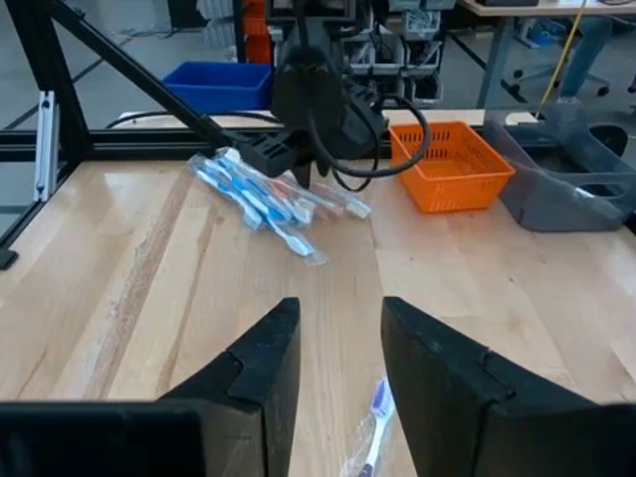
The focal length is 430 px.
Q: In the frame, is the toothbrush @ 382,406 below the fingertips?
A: Yes.
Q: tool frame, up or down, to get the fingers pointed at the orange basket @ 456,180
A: To aim directly at the orange basket @ 456,180, the end effector must shift, in its own frame, down.
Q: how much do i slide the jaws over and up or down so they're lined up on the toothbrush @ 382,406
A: To face the toothbrush @ 382,406 head-on, the hand should translate 0.054m right and 0.177m down.
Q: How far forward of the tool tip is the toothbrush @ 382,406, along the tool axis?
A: The approach-axis offset between the TCP and the toothbrush @ 382,406 is 0.165m.
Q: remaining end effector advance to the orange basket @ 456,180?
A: The orange basket @ 456,180 lies ahead of the gripper tips, along the gripper axis, by 0.386m.
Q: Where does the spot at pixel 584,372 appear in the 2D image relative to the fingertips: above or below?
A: The spot at pixel 584,372 appears below the fingertips in the 2D image.
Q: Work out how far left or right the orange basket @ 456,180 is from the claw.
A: I need to move sideways to line up with the orange basket @ 456,180, and the move is 0.171m right.
